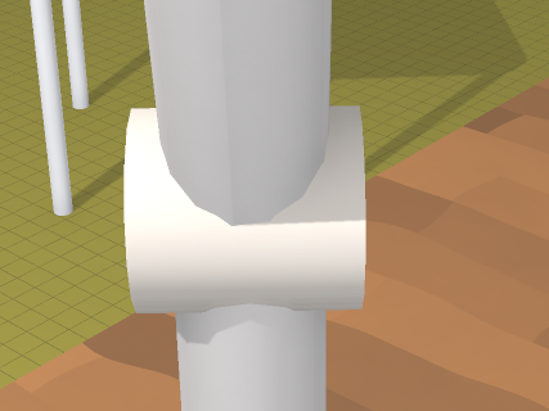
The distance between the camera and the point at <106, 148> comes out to 218.4 centimeters.
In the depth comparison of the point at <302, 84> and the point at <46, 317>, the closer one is the point at <302, 84>.
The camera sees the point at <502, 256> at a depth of 61.6 centimeters.
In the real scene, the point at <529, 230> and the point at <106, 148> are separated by 160.1 centimeters, point to point.
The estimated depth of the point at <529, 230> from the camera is 63.7 centimeters.
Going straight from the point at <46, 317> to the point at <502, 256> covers 120.6 centimeters.
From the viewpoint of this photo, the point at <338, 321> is 57.1 centimeters away.
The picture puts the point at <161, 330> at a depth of 56.7 centimeters.
